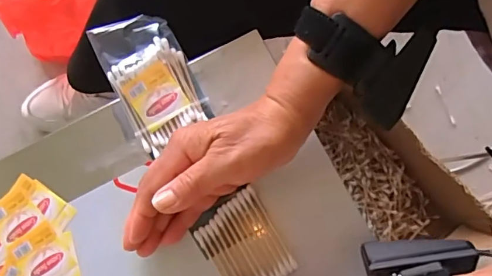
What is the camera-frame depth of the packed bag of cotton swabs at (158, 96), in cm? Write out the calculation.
Opposite edges: (96, 28), (158, 157)
Physical span across the line of sight ≈ 11.5 cm
Apparent span = √((158 − 96)² + (157 − 28)²) = 143 px
Focal length ≈ 470 px
Distance = focal length × physical span / apparent span = 470 × 11.5 / 143 = 37.8 cm
